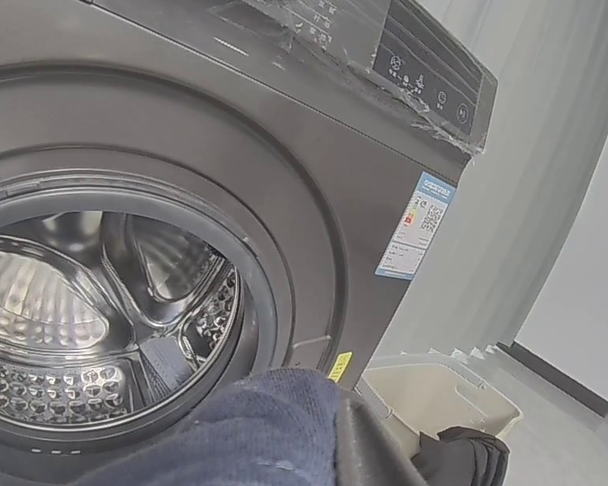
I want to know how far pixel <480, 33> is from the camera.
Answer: around 42.8 inches
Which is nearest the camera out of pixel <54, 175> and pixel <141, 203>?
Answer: pixel <54, 175>
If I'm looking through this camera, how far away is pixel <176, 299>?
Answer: around 25.7 inches
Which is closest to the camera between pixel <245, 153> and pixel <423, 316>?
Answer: pixel <245, 153>
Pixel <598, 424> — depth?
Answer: around 69.7 inches
